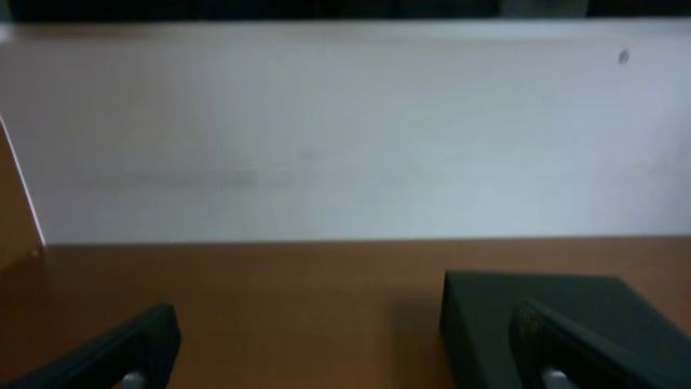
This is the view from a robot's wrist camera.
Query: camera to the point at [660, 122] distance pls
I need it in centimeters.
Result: Approximately 62.0cm.
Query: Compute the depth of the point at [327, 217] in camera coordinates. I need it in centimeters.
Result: About 66.7cm.
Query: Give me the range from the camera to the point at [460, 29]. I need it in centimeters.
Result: It's 56.3cm away.
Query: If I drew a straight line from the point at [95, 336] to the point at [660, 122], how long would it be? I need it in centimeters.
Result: Estimated: 95.4cm.
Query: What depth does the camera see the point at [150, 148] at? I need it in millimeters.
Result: Approximately 611mm.
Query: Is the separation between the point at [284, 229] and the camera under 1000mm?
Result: Yes.
